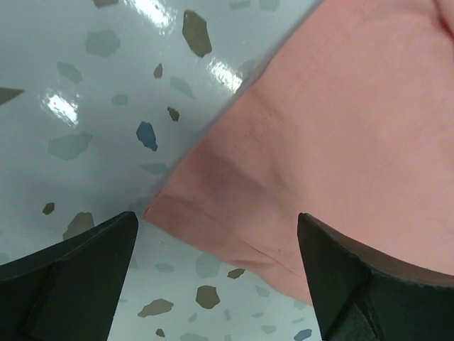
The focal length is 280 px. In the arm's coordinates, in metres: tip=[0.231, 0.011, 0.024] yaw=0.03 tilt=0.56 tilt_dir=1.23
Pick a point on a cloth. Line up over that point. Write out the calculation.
Cloth: at (339, 136)
Going straight down, the gripper lands at: (210, 204)
Error right in the image ~ 0.080 m
Error up in the image ~ 0.039 m
Image right, in the arm's axes = (cos(yaw), sin(yaw)) = (cos(0.03), sin(0.03)) = (1.000, 0.030)
Image up, in the arm's axes = (-sin(yaw), cos(yaw)) = (-0.030, 1.000)
Move = error right * image right + error up * image up = 0.080 * (1.000, 0.030) + 0.039 * (-0.030, 1.000) = (0.079, 0.041) m
New position = tip + move = (0.231, 0.011) + (0.079, 0.041) = (0.310, 0.052) m
Distance to move = sqrt(0.079**2 + 0.041**2) = 0.089 m
Lined up to begin with (within 0.02 m)? 0.089 >= 0.02, so no
